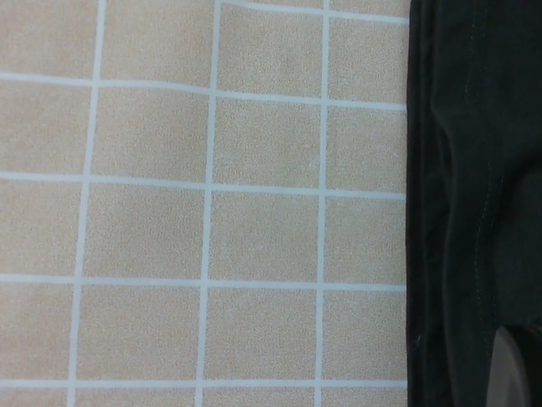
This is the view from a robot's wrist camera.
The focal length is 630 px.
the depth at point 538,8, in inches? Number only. 10.7
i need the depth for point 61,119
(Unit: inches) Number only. 10.1
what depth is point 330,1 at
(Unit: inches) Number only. 10.8
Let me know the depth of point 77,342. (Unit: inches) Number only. 9.7
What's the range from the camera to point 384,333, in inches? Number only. 10.2
